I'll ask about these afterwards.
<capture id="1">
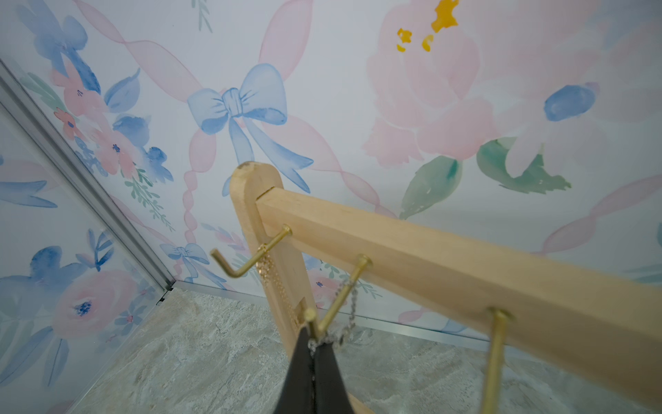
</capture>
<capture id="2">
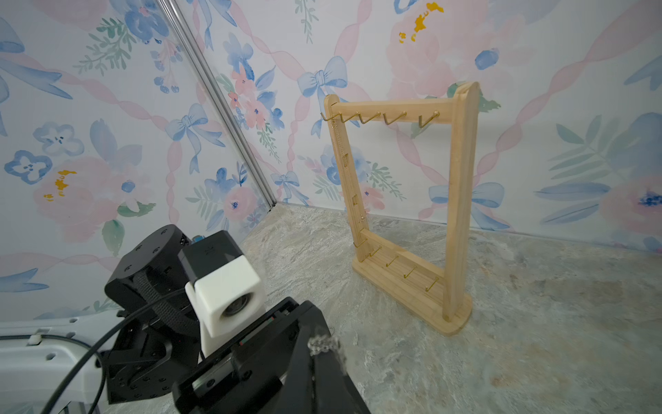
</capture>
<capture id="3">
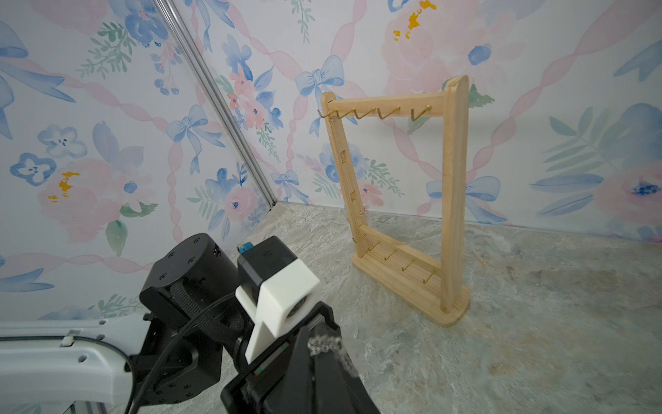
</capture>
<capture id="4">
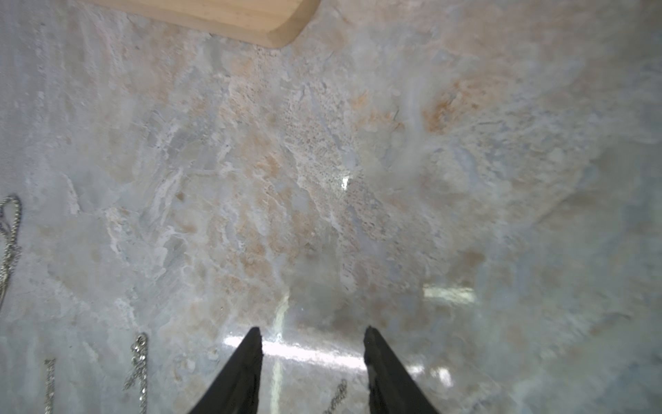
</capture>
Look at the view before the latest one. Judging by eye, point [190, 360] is 223 mm from the camera.
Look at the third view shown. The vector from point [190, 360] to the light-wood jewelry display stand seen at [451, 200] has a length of 334 mm.
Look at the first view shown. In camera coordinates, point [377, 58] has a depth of 215 mm.
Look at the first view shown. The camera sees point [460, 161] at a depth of 242 mm.
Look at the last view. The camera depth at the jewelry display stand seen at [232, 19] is 108 mm.
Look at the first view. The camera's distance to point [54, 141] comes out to 415 mm.
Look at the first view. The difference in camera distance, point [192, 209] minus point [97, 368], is -79 mm.
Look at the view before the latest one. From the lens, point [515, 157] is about 443 mm away.
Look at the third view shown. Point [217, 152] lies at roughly 817 mm from the camera.
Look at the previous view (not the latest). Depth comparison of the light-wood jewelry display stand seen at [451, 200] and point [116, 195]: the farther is point [116, 195].
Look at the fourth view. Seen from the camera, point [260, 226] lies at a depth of 120 mm.
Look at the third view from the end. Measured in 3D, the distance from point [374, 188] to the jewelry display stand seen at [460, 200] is 384 mm.
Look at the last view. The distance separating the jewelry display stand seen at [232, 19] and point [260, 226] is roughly 92 mm.
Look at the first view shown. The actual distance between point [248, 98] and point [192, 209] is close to 244 mm.
